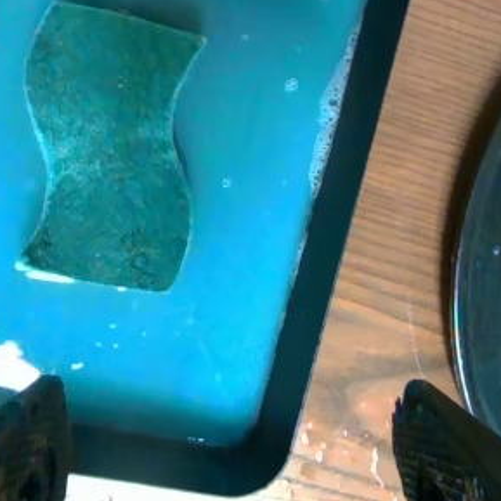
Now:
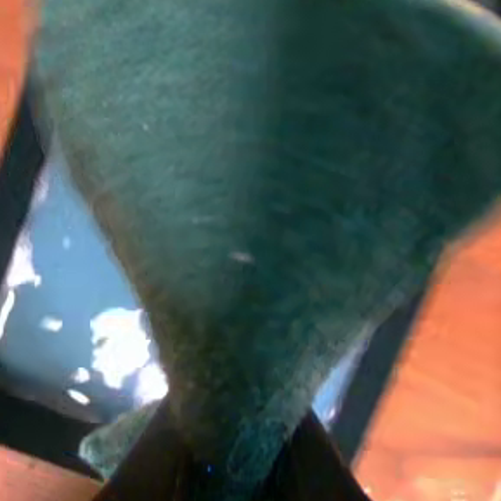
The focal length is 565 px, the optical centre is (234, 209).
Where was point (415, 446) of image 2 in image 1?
[352, 374]
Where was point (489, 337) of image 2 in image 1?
[403, 260]
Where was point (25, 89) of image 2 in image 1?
out of view
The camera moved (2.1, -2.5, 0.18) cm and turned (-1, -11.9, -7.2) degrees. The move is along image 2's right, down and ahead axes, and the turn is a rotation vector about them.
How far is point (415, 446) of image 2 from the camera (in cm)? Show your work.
Match in image 1: (352, 374)
Lens distortion: small
With the camera's turn undone = (352, 374) rotated by (1, 11.9, 7.2) degrees = (458, 395)
Shift in y = 395 - 446 = -51 px
Pixels from centre = 395 - 209 = 186 px
Depth = (focal length × move down - pixels from centre × move ahead) / shift = (565 × (-2.5) - 186 × 0.18) / (-51) = (-1412.5 - 33.48) / (-51) = -1445.98 / (-51) = 28.4 cm
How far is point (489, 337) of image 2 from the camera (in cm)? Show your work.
Match in image 1: (403, 260)
Lens distortion: small
With the camera's turn undone = (403, 260) rotated by (1, 11.9, 7.2) degrees = (533, 285)
Shift in y = 285 - 337 = -52 px
Pixels from centre = 285 - 209 = 76 px
Depth = (focal length × move down - pixels from centre × move ahead) / shift = (565 × (-2.5) - 76 × 0.18) / (-52) = (-1412.5 - 13.68) / (-52) = -1426.18 / (-52) = 27.4 cm
